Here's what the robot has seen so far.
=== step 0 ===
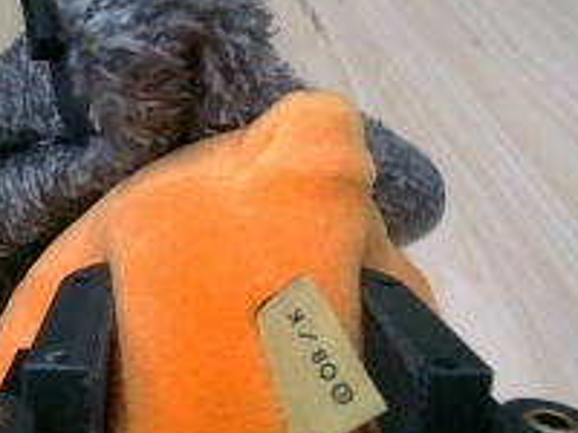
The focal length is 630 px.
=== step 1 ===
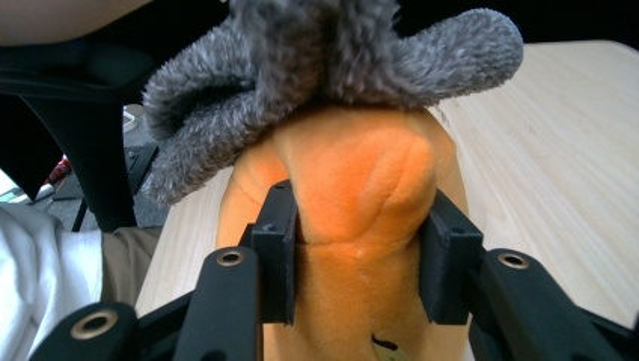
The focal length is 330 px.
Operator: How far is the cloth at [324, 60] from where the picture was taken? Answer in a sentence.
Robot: The camera is separated from the cloth at [324, 60] by 8.7 centimeters.
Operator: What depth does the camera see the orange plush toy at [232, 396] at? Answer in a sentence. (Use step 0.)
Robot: The distance from the camera to the orange plush toy at [232, 396] is 7.6 centimeters.
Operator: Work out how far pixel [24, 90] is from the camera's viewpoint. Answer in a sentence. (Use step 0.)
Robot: The distance between the lens and pixel [24, 90] is 11.8 centimeters.
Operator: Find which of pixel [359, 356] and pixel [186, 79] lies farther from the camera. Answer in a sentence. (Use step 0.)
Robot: Given pixel [359, 356] and pixel [186, 79], the farther one from the lens is pixel [186, 79].
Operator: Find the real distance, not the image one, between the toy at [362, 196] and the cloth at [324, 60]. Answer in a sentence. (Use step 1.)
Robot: The real-world distance between the toy at [362, 196] and the cloth at [324, 60] is approximately 3.8 centimeters.
